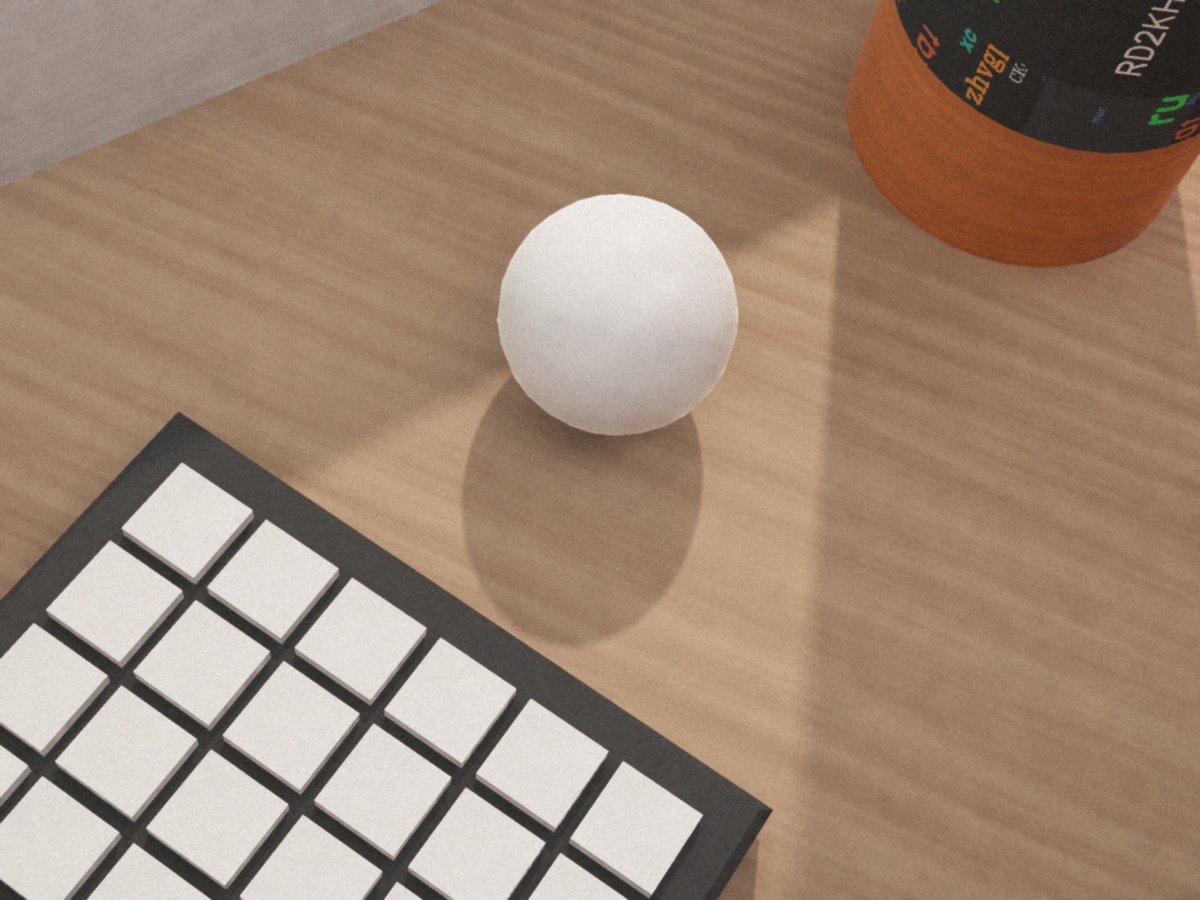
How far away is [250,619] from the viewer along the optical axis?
0.288 meters

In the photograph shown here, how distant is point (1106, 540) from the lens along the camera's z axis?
13.06 inches

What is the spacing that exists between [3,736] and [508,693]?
0.084 meters

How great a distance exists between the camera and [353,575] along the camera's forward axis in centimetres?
29.6

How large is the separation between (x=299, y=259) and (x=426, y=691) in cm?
10.4

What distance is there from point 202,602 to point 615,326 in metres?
0.087

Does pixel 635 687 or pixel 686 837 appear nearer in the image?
pixel 686 837

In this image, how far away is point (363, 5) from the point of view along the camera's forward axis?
363mm

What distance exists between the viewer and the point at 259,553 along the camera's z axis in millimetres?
293

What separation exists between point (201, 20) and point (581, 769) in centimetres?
17.0

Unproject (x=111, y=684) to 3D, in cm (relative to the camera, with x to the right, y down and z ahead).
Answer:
(-8.2, 4.0, 28.2)

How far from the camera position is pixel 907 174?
35.5 centimetres

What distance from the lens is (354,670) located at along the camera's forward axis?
0.934 feet

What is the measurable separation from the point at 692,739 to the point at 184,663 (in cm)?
9.1

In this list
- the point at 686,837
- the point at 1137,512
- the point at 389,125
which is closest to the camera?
the point at 686,837

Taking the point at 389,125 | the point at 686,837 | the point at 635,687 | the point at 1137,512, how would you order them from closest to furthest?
the point at 686,837, the point at 635,687, the point at 1137,512, the point at 389,125

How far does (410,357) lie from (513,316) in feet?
0.122

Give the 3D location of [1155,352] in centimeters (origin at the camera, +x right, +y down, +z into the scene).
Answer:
(11.8, -2.1, 35.4)

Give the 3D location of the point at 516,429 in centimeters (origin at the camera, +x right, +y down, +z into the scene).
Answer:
(-1.6, -0.4, 32.9)

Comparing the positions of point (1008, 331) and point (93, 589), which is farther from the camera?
point (1008, 331)

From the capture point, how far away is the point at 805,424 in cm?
33.7

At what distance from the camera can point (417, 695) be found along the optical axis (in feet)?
0.931
